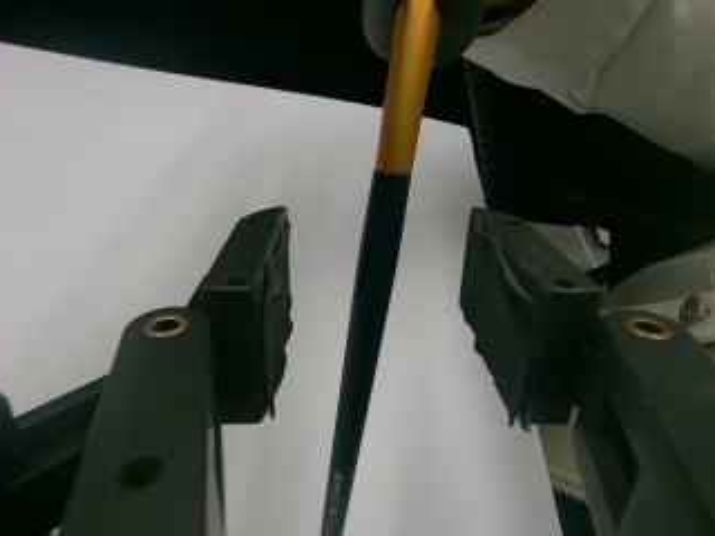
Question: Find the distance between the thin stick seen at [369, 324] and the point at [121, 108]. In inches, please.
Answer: 16.0

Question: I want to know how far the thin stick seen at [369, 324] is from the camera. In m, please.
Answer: 0.089

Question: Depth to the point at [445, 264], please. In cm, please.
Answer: 31.0

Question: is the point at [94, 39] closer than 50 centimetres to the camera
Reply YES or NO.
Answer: NO.

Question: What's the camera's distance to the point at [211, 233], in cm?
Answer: 29.5

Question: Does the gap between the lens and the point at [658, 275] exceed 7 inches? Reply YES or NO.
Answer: YES.

